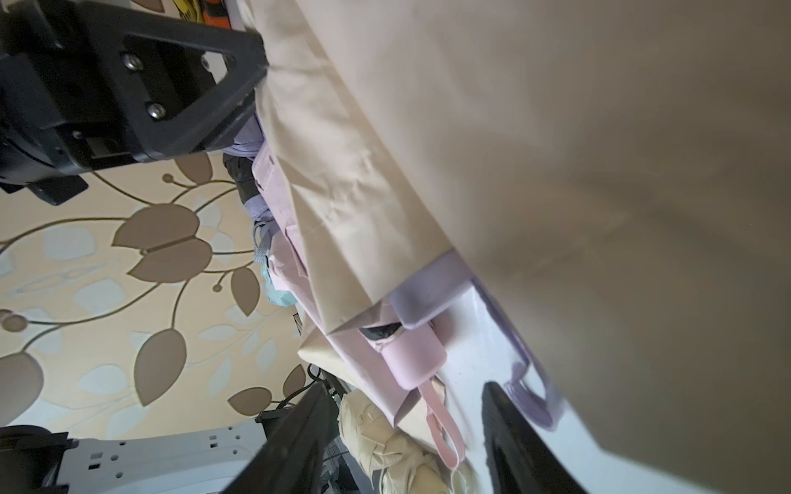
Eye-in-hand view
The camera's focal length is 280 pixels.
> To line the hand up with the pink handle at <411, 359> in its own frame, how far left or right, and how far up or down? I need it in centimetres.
To center the pink handle at <411, 359> on the tool axis, the gripper moves 0.4 cm to the right and 2.2 cm down.
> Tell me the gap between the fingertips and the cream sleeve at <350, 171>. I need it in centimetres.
My estimate: 7.5 cm.
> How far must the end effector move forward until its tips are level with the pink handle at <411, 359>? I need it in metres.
The pink handle at <411, 359>: 0.036 m.
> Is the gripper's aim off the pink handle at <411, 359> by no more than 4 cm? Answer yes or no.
yes
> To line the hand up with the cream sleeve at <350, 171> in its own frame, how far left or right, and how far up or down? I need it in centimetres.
Move the gripper 1.8 cm to the left and 6.6 cm up.
